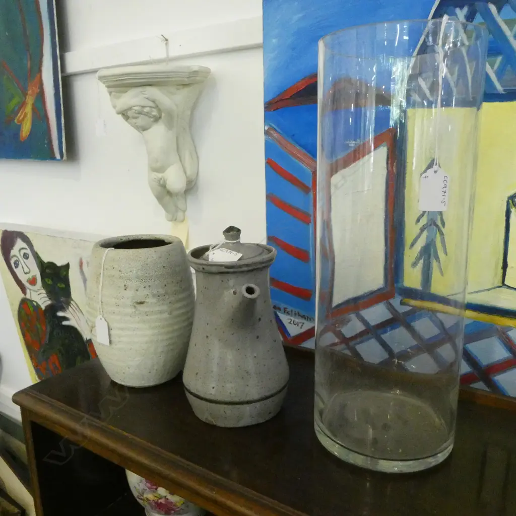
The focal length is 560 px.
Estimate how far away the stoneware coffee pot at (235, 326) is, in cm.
68.3
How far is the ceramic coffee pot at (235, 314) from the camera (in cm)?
68.3
